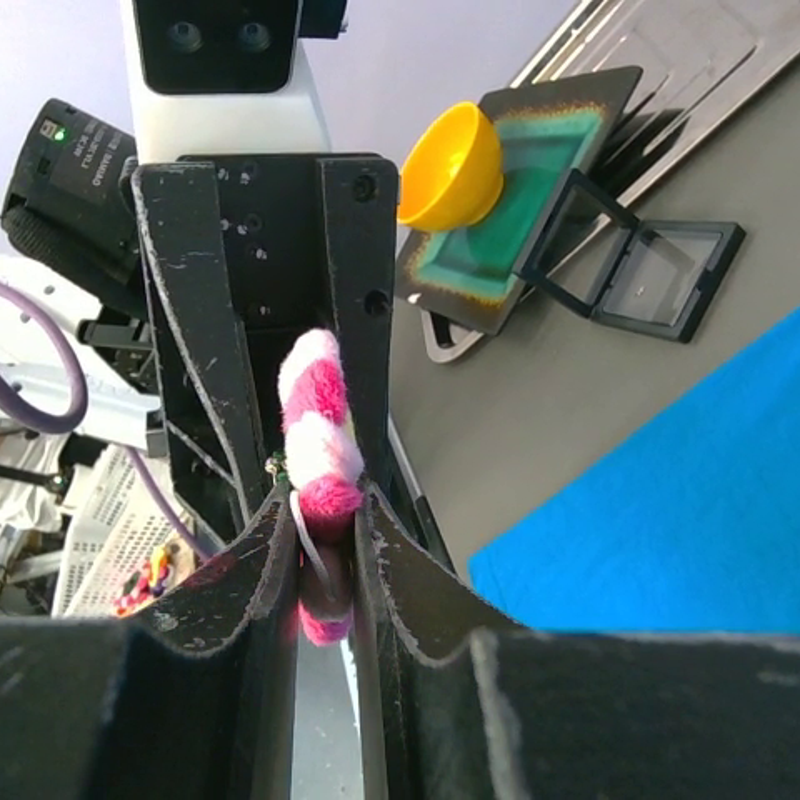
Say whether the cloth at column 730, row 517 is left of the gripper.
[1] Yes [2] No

2

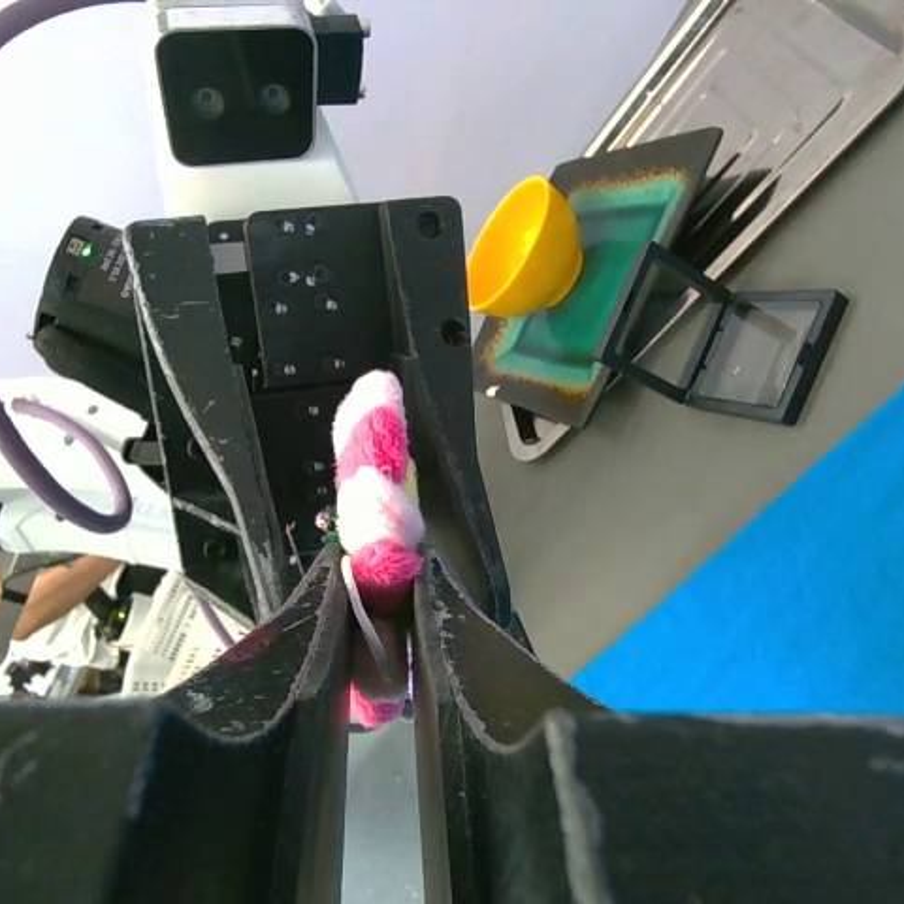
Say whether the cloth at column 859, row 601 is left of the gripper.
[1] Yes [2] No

2

